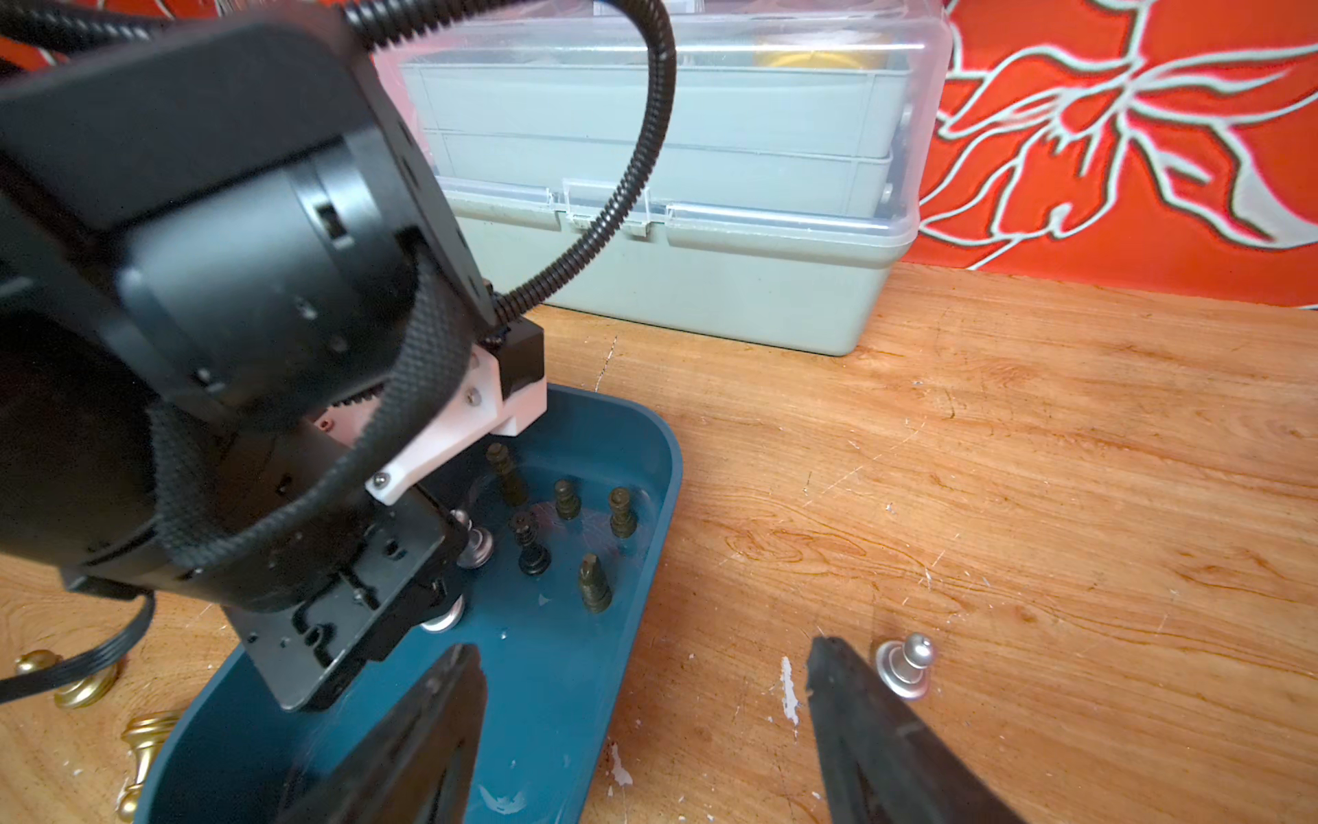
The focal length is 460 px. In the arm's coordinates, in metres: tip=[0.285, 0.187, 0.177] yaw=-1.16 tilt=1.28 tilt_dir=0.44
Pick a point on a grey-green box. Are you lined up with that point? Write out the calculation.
Grey-green box: at (678, 299)
Spot straight below the gripper: (672, 804)
Error right in the image ~ 0.016 m
Error up in the image ~ 0.309 m
Image right, in the arm's axes = (cos(yaw), sin(yaw)) = (cos(-1.16), sin(-1.16)) = (0.399, -0.917)
Image up, in the arm's axes = (-sin(yaw), cos(yaw)) = (0.917, 0.399)
Move = error right * image right + error up * image up = 0.016 * (0.399, -0.917) + 0.309 * (0.917, 0.399) = (0.290, 0.109) m
Goal = tip + move = (0.285, 0.187) + (0.290, 0.109) = (0.575, 0.296) m
Distance to move = sqrt(0.290**2 + 0.109**2) = 0.310 m
Lined up (within 0.02 m)? 0.310 >= 0.02, so no
